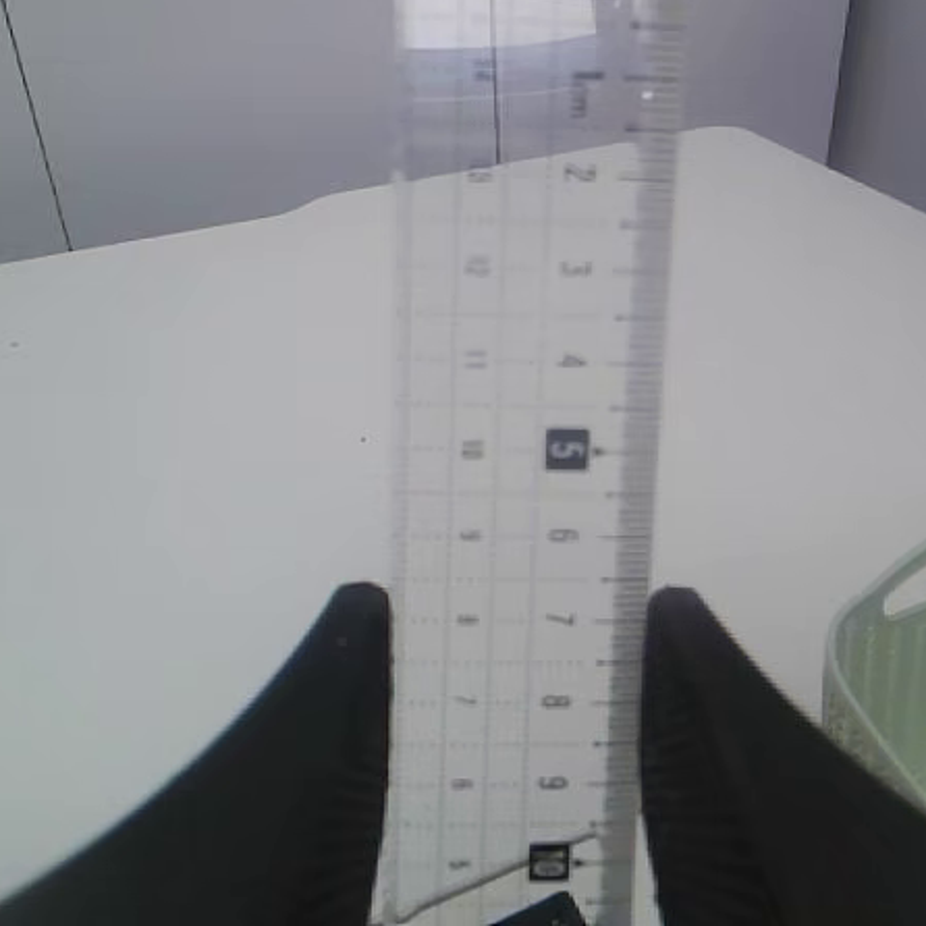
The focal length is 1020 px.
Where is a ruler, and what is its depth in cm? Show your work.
Pixel: (540, 34)
Edge pixels: (397, 424), (656, 429)
Span in pixels = sqrt((656 - 397)**2 + (429 - 424)**2) = 259 px
Real span ~ 2.8 cm
Distance = focal length * real span / span in pixels = 1020 * 2.8 / 259 = 11.0 cm
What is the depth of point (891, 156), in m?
1.086
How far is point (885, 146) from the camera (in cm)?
109.1
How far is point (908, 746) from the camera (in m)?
0.341
